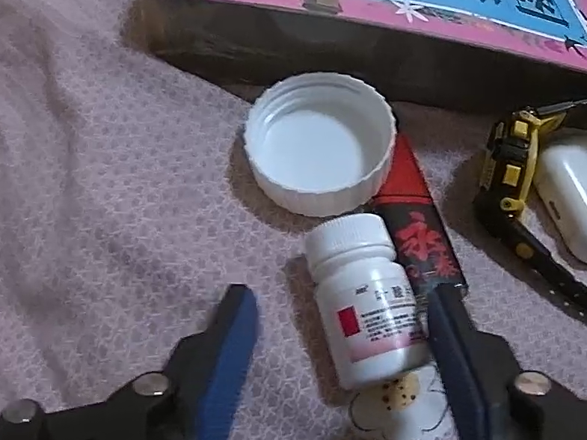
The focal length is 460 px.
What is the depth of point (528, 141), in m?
0.156
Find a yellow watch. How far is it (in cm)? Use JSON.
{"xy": [514, 156], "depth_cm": 15.2}
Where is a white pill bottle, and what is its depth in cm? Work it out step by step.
Pixel: (372, 313)
Opposite edges: (318, 311), (410, 286)
Span in pixels = sqrt((410 - 318)^2 + (311 - 286)^2) = 95 px
Real span: about 2.6 cm
Depth = focal length * real span / span in pixels = 460 * 2.6 / 95 = 12.6 cm
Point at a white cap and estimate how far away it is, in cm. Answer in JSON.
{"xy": [321, 153], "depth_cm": 14.7}
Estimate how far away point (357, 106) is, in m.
0.157
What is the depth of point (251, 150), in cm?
14.4
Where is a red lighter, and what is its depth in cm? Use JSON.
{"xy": [417, 230], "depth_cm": 14.9}
